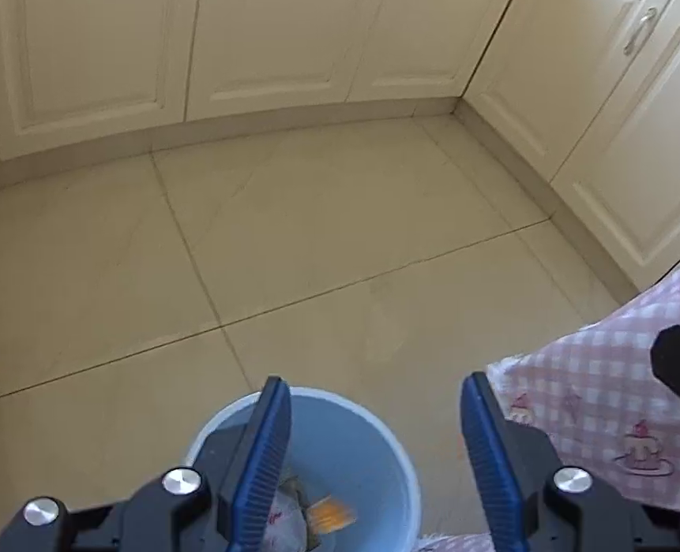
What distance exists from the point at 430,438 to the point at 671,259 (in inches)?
29.02

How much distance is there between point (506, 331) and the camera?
39.31 inches

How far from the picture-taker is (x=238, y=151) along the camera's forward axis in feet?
3.65

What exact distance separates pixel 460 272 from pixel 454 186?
0.29 m

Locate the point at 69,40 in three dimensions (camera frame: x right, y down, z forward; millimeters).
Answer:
(-500, -420, 709)

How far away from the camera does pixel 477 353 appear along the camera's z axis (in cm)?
94.4

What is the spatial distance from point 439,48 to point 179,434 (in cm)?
111.6

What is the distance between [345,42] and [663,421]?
1025 mm

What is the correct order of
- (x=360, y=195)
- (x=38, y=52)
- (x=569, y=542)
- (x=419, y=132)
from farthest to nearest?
1. (x=419, y=132)
2. (x=360, y=195)
3. (x=38, y=52)
4. (x=569, y=542)

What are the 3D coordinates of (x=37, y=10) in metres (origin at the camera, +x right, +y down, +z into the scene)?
(-0.530, -0.447, 0.624)

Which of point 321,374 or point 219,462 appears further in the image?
point 321,374

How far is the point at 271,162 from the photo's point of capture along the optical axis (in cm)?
111.9

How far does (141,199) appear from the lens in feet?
3.13

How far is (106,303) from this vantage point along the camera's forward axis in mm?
797

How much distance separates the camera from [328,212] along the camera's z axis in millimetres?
1069

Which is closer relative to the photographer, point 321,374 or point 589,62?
point 321,374

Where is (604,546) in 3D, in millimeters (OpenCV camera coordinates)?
(39, 41, 57)

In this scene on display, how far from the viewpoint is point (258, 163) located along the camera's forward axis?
110.2cm

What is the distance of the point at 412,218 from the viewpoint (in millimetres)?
1128

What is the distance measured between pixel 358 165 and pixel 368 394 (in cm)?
60.5

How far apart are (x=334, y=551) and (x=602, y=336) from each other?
18.96 inches

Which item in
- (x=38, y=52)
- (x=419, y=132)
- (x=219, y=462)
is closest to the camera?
(x=219, y=462)
